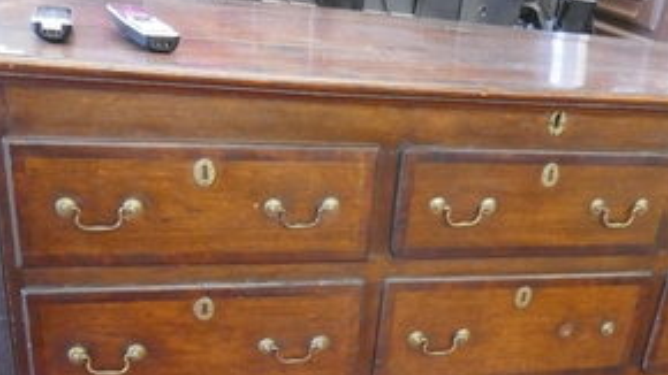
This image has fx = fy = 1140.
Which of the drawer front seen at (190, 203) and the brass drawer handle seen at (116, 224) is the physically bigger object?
the drawer front
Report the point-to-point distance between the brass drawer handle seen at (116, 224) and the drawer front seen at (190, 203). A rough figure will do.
about 9 centimetres
